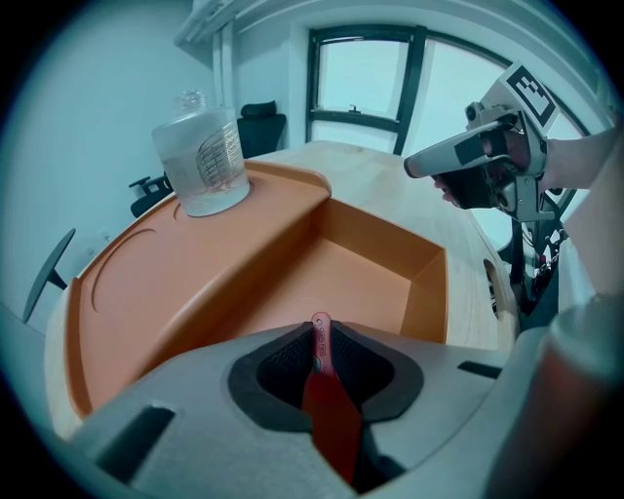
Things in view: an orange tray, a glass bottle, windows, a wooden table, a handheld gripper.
### Tell me the distance between the camera and the orange box located at x=424, y=283. [cm] No need to be exact. Tell me briefly.
Maybe 12 cm.

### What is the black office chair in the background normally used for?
Sitting on

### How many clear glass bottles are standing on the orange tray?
One

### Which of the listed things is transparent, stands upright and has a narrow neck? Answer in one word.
Bottle

